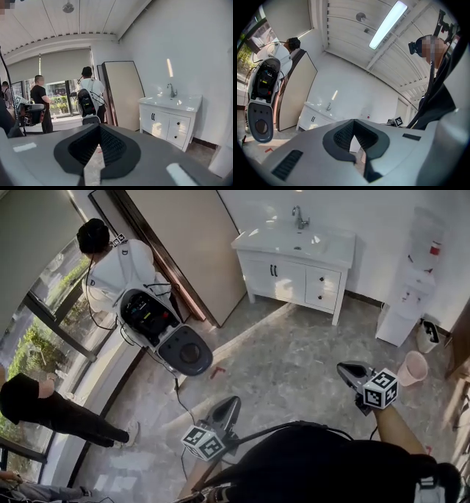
**Question:** I want to know how far the spot at (149, 91) is from the spot at (133, 61).
a. 5 feet b. 3 feet
**Answer:** b

**Question:** Need depth of the spot at (149, 91) from the camera.
a. 4 feet b. 6 feet
**Answer:** b

**Question:** Quick one: depth of the spot at (143, 36)?
a. 5 feet b. 16 feet c. 9 feet
**Answer:** a

**Question:** Along the viewing direction, how far away is the spot at (108, 36)?
a. 11 feet b. 7 feet c. 4 feet
**Answer:** b

**Question:** From the spot at (57, 59), how far is the spot at (108, 36)?
a. 6 feet b. 11 feet c. 18 feet
**Answer:** a

**Question:** So how far away from us is the spot at (163, 76) in this picture?
a. 5 feet b. 16 feet c. 8 feet
**Answer:** a

